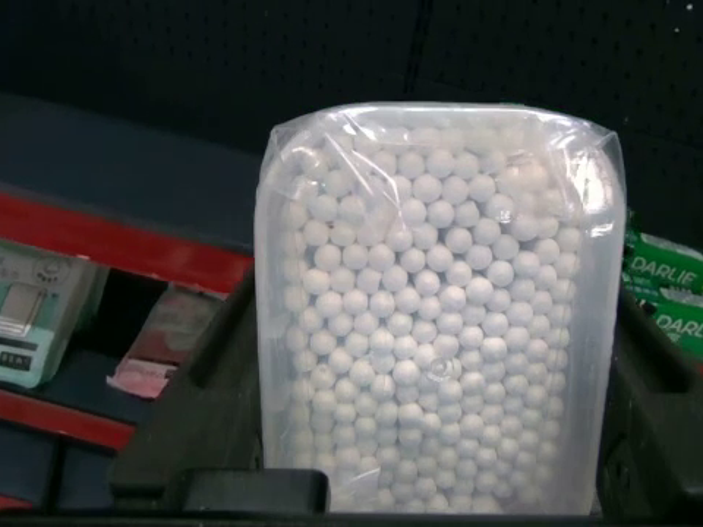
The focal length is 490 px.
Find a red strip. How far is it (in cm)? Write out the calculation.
Location: (160, 256)
Edges: (74, 253), (84, 213)
Size in pixels = sqrt((84 - 74)^2 + (253 - 213)^2) = 41 px
Actual size ≈ 3.5 cm
Distance from the camera = focal length * actual size / size in pixels = 490 * 3.5 / 41 = 41.8 cm
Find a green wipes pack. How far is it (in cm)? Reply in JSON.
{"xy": [18, 293], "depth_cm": 70.5}
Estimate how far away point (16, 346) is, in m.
0.686
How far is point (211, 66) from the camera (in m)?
0.596
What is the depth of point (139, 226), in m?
0.393
